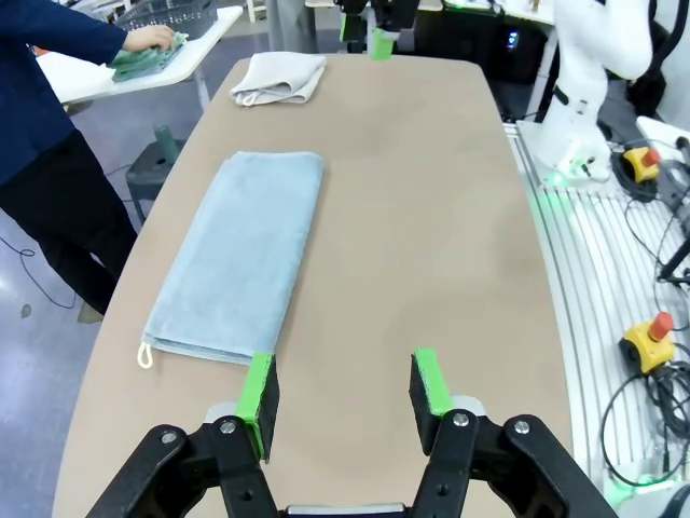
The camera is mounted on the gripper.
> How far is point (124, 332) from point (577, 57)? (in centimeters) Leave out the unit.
91.3
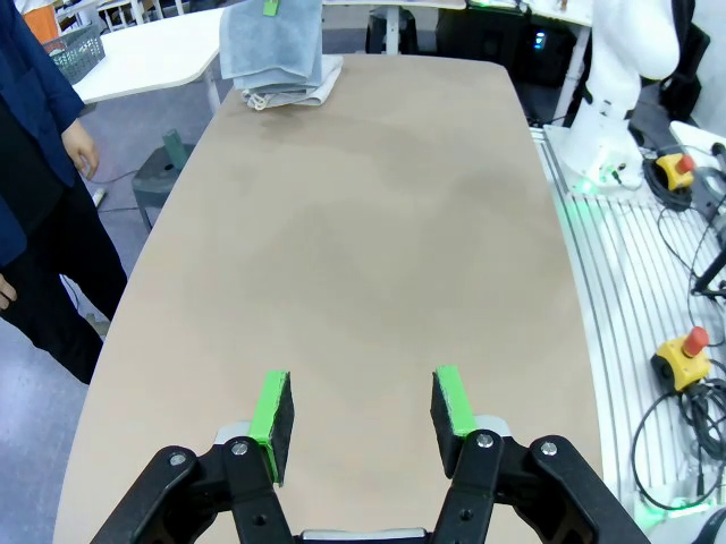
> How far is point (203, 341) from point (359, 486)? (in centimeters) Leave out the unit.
24.1
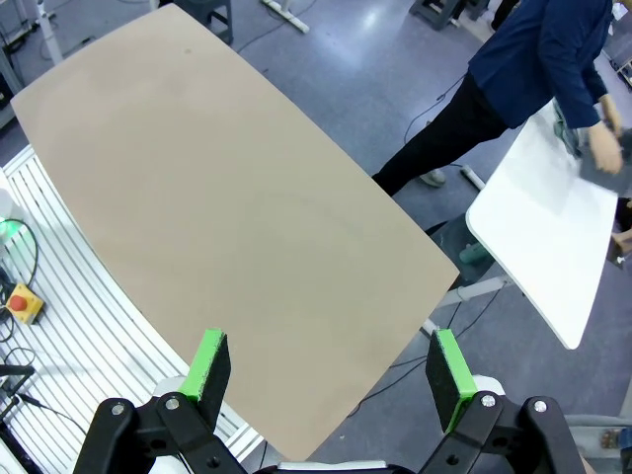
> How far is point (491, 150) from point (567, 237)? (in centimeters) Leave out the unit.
148.9
